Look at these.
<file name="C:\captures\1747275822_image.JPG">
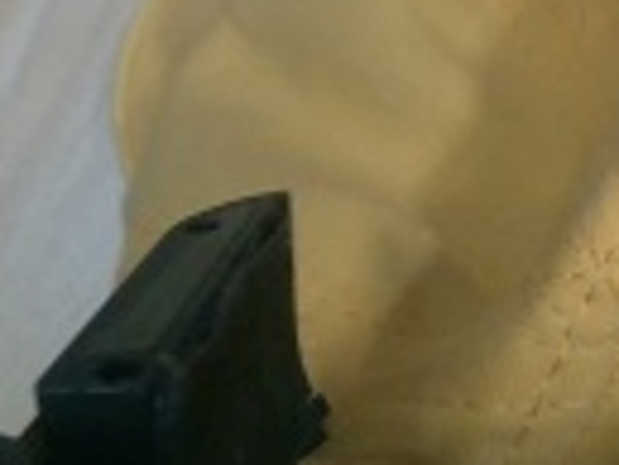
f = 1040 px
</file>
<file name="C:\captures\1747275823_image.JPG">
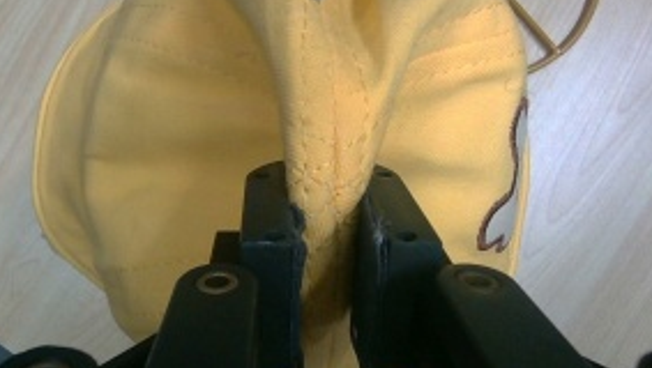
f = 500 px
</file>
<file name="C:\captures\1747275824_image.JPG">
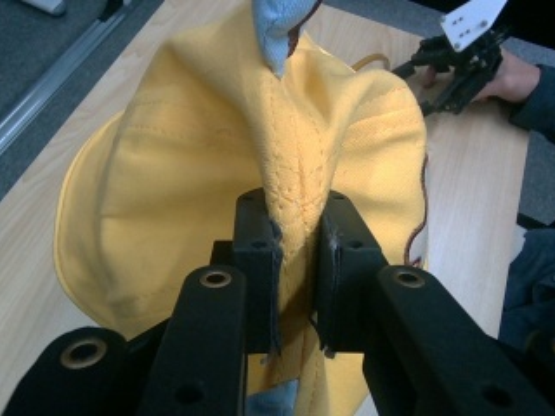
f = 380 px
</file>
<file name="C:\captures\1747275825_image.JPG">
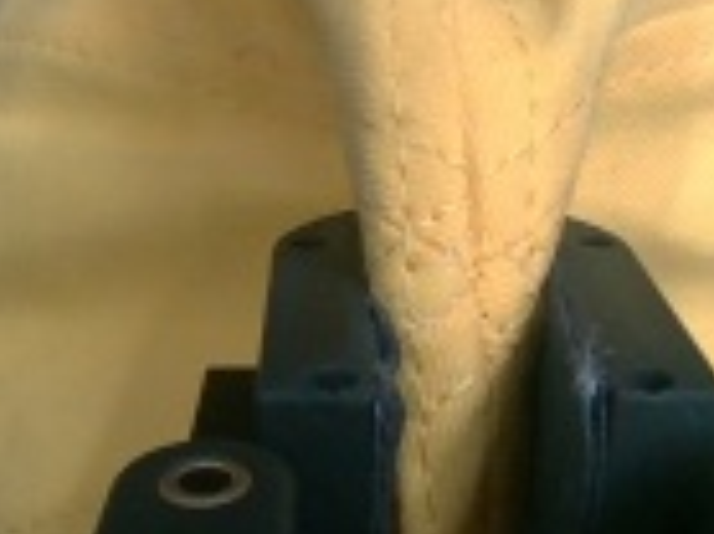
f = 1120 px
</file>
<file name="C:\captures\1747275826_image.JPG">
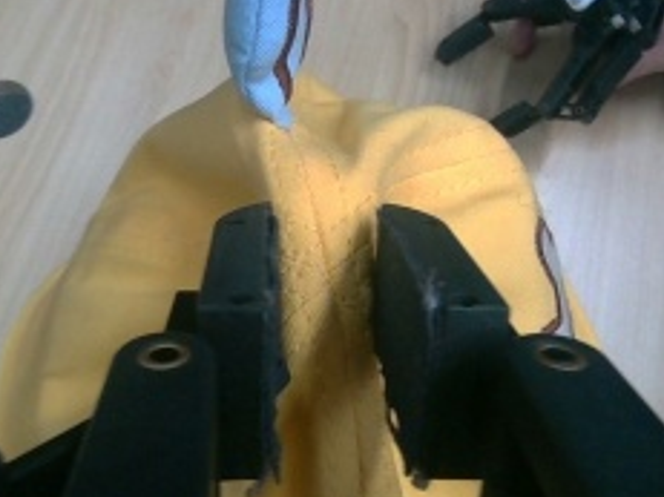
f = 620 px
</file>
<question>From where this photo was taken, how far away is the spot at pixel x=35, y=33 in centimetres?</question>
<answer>about 45.6 cm</answer>
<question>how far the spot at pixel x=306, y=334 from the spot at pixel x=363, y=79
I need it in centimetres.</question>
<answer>about 38.8 cm</answer>
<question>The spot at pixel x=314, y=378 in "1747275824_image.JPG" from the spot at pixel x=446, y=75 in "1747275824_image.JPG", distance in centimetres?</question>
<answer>about 58.9 cm</answer>
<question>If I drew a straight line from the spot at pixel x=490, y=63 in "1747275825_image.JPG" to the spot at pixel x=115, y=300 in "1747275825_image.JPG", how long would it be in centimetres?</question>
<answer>about 7.1 cm</answer>
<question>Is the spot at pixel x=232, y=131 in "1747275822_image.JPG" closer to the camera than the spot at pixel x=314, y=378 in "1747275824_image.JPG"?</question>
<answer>no</answer>
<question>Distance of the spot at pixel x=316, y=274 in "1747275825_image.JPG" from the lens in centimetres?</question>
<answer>about 9.9 cm</answer>
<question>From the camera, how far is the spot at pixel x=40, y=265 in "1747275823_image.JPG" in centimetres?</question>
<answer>about 32.9 cm</answer>
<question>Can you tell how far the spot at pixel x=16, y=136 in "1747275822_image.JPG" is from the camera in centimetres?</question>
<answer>about 25.3 cm</answer>
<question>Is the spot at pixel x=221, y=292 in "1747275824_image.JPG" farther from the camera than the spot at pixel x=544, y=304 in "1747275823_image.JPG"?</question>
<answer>no</answer>
